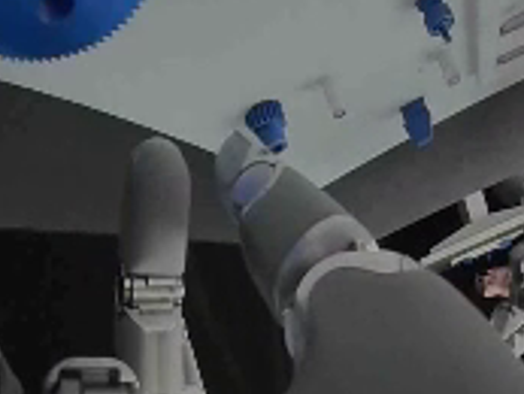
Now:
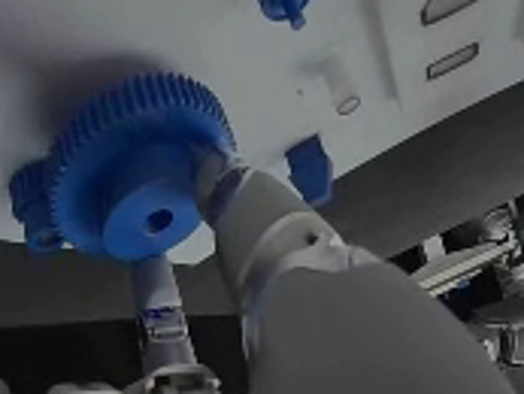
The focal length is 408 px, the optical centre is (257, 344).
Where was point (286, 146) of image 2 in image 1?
[401, 104]
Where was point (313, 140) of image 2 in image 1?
[419, 101]
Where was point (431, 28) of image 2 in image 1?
[505, 36]
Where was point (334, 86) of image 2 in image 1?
[445, 67]
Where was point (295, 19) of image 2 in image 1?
[445, 36]
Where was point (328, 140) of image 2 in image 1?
[430, 101]
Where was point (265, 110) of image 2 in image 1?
[399, 80]
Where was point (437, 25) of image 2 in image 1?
[508, 34]
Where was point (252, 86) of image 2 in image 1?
[398, 65]
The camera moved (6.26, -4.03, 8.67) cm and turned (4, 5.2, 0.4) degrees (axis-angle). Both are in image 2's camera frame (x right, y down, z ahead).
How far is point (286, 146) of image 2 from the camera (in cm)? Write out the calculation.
Match in image 1: (401, 104)
Lens distortion: too large to triangulate
Estimated depth ~ 18.4 cm
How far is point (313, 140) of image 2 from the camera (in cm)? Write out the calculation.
Match in image 1: (419, 101)
Lens distortion: too large to triangulate
Estimated depth ~ 18.2 cm
